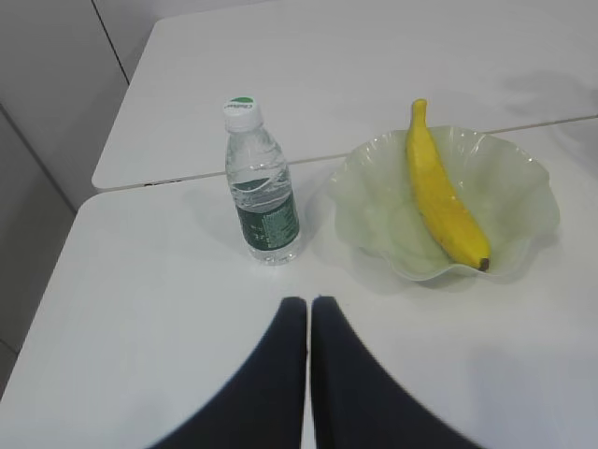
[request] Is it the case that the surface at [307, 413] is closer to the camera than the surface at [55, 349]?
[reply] yep
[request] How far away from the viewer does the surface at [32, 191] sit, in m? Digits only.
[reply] 1.27
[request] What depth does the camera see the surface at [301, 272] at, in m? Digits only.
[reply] 0.46
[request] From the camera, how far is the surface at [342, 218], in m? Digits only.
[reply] 0.45
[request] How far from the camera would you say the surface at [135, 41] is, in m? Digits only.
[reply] 1.07
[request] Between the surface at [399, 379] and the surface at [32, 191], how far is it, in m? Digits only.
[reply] 1.22
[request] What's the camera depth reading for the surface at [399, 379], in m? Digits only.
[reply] 0.37
